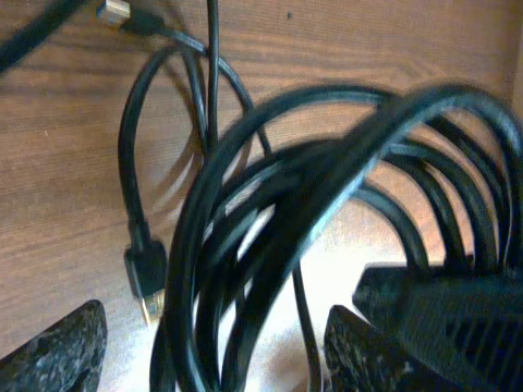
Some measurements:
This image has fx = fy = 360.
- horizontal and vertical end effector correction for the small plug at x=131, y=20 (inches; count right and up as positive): -1.8, +2.9
